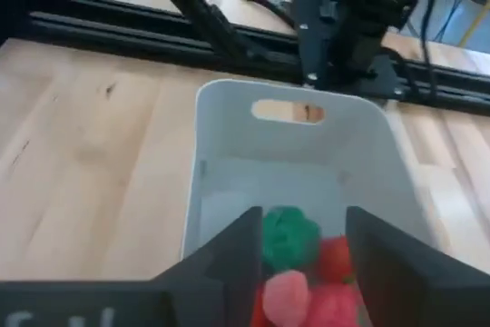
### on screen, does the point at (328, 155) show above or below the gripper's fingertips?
Above.

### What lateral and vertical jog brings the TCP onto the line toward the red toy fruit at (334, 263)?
Right by 2.4 centimetres and down by 7.4 centimetres.

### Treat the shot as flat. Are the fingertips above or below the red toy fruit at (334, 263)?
Above.

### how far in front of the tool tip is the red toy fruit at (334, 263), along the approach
6.3 centimetres.

